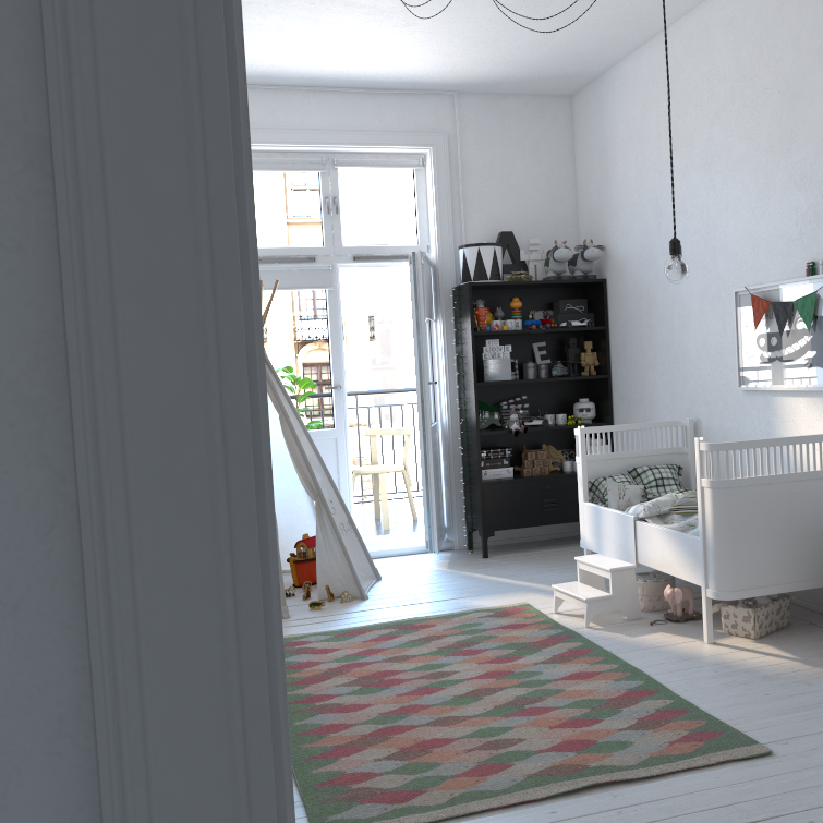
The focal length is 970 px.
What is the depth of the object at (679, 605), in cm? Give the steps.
Opposite edges: (664, 615), (700, 615)
Actual span ≈ 16.1 cm
Span in pixels = 700 − 664 = 36 px
Distance = focal length × actual span ÷ span in pixels = 970 × 16.1 ÷ 36 = 433.8 cm
